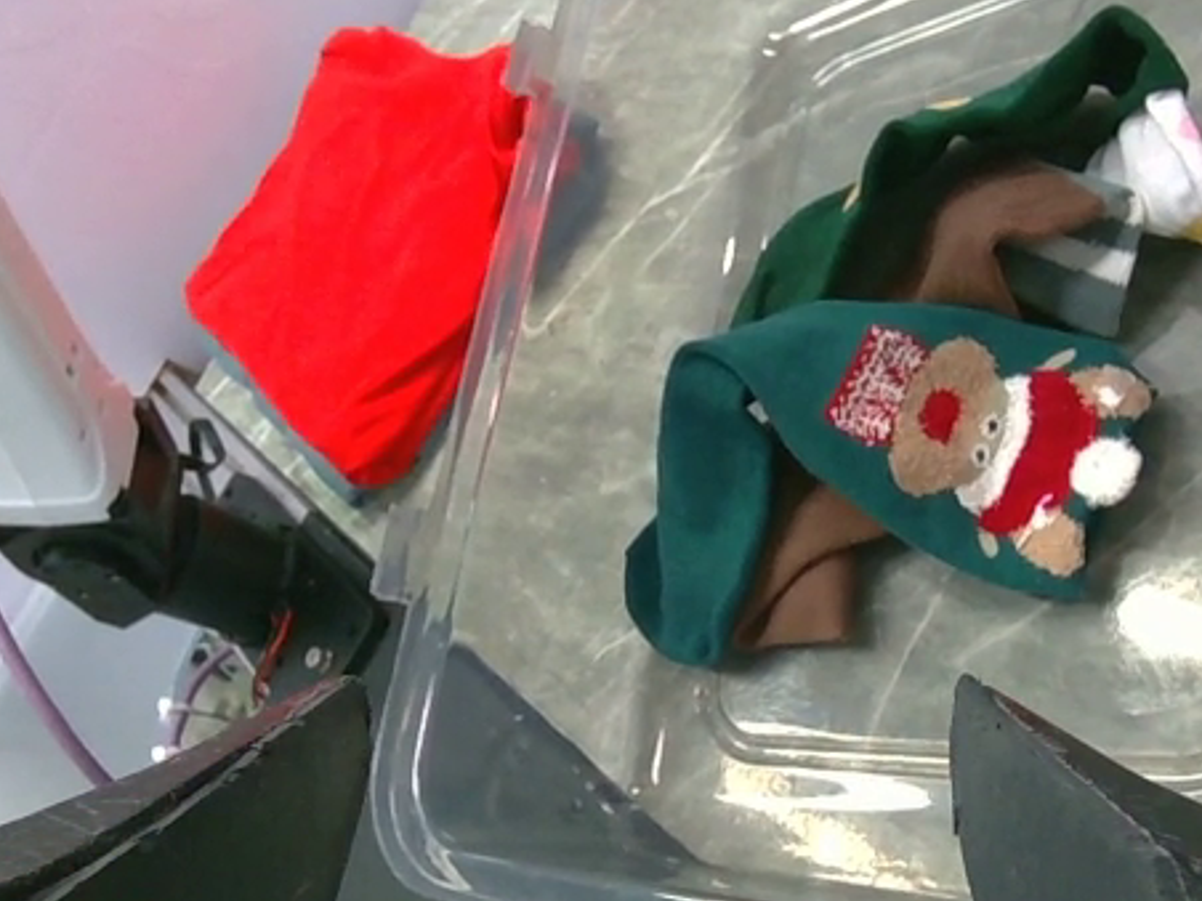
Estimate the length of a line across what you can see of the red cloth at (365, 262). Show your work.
True size ≈ 22.0 cm
Endpoints: (279, 411), (489, 50)
Apparent size = sqrt((489 - 279)^2 + (411 - 50)^2) = 418 px
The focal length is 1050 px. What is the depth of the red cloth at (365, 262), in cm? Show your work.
Depth = focal length * true size / apparent size = 1050 * 22.0 / 418 = 55.3 cm
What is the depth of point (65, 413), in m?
0.390
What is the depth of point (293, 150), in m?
0.657
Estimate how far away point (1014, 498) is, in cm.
31.1
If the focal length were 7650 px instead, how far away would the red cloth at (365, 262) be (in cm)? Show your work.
Depth = focal length * true size / apparent size = 7650 * 22.0 / 418 = 402.6 cm
